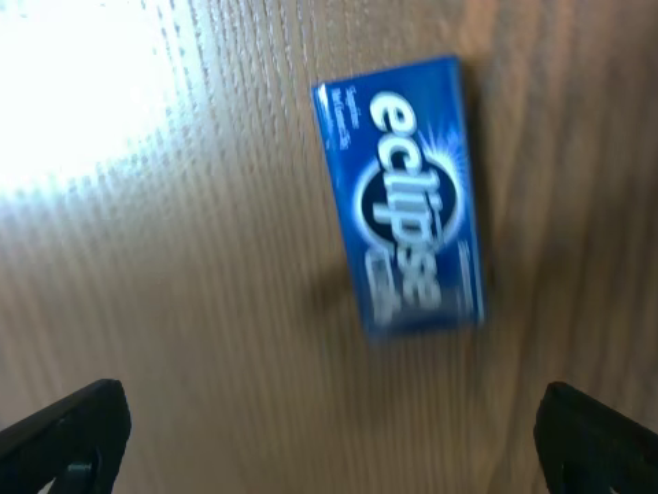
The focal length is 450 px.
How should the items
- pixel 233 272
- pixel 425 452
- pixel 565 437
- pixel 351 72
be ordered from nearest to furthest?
pixel 565 437 → pixel 351 72 → pixel 233 272 → pixel 425 452

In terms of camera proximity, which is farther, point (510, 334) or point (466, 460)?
point (466, 460)

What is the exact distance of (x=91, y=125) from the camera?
141mm

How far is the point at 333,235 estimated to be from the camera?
15.1 centimetres

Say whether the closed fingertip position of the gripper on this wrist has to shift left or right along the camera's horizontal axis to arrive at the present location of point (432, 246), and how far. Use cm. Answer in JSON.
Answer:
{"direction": "right", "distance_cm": 3.1}

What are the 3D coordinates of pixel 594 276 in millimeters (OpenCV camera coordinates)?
(92, 10, 153)

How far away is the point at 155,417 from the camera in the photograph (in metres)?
0.18

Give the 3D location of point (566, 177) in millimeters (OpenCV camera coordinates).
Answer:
(76, -22, 142)

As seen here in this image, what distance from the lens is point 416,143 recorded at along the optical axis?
11.7 cm

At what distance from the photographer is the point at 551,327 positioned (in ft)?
0.53

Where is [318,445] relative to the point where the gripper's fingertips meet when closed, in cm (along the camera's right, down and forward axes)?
(-0.3, 4.8, 8.9)

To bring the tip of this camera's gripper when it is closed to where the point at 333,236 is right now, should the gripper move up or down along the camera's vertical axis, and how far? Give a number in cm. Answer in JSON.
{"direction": "up", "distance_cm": 3.7}

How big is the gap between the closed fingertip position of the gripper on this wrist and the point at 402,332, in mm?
49

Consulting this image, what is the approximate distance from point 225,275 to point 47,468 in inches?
3.59

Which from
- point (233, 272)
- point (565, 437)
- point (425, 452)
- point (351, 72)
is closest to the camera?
point (565, 437)

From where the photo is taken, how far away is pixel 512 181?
14.3 centimetres

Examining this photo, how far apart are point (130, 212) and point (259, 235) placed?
44mm

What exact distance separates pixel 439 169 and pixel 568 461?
73mm

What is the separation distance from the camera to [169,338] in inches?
6.64

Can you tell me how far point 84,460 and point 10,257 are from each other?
110 mm

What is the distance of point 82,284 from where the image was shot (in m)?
0.16

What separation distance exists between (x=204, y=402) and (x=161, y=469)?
0.145 feet

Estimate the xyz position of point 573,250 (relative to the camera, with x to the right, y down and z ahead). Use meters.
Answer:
(0.083, 0.001, 0.150)

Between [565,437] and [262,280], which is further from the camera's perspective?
[262,280]

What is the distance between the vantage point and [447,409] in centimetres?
17.6

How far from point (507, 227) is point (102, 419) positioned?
0.13 metres
